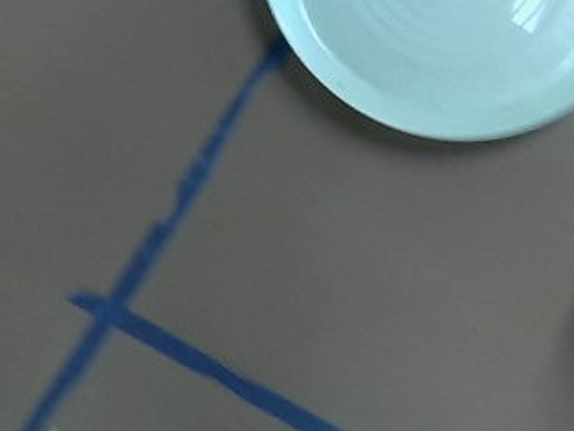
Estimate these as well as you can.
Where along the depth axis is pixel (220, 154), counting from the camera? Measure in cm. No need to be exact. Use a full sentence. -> Pixel (220, 154) has a depth from the camera of 40 centimetres.
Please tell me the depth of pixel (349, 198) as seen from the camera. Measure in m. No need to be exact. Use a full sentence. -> In camera coordinates, pixel (349, 198) has a depth of 0.39 metres.
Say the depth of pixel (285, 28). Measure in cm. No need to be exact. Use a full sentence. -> The camera is separated from pixel (285, 28) by 38 centimetres.
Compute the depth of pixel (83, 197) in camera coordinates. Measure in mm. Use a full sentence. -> Pixel (83, 197) is at a depth of 399 millimetres.
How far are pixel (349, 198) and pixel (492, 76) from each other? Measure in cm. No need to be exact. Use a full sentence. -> Measured in 3D, the distance from pixel (349, 198) to pixel (492, 76) is 9 centimetres.
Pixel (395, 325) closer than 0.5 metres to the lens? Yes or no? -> yes
